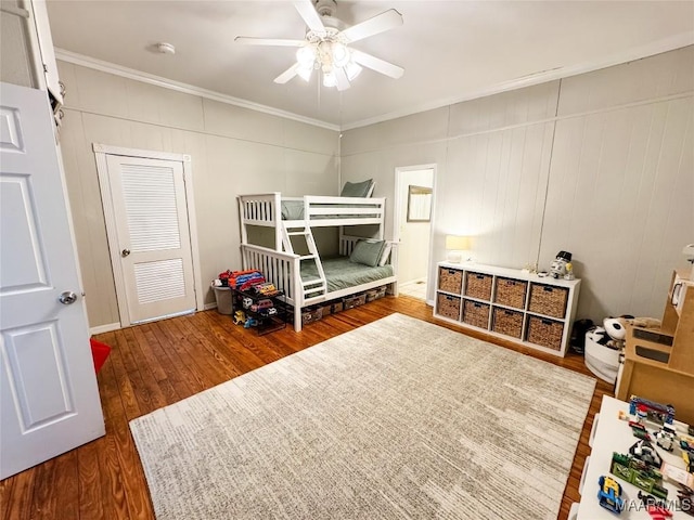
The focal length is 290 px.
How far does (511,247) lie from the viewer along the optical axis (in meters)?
3.36

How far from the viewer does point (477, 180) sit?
3539mm

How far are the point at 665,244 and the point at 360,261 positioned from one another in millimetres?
3244

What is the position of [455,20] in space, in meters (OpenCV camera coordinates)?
(0.78, -1.72, 2.06)

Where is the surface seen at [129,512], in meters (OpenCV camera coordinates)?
(-1.02, 1.19, 1.36)

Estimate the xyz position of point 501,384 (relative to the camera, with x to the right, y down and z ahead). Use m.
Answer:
(1.25, 1.00, 2.33)

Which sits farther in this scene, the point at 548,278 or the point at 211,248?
the point at 211,248

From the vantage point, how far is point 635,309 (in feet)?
8.73

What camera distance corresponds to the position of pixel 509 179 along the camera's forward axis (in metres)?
3.30

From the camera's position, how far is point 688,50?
228 centimetres

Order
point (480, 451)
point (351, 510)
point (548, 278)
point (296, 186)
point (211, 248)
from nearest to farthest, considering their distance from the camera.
point (351, 510) → point (480, 451) → point (548, 278) → point (211, 248) → point (296, 186)

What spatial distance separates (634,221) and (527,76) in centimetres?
175

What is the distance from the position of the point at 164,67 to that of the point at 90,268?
218 cm

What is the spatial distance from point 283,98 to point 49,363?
136 inches

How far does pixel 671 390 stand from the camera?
160 centimetres

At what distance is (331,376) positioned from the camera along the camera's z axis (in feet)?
7.89

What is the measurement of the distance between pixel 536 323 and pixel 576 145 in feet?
5.94

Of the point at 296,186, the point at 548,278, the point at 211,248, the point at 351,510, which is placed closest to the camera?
the point at 351,510

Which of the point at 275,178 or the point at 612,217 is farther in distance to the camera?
the point at 275,178

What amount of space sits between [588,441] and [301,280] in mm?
2711

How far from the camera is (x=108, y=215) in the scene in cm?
301

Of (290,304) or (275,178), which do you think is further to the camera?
(275,178)

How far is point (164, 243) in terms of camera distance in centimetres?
341
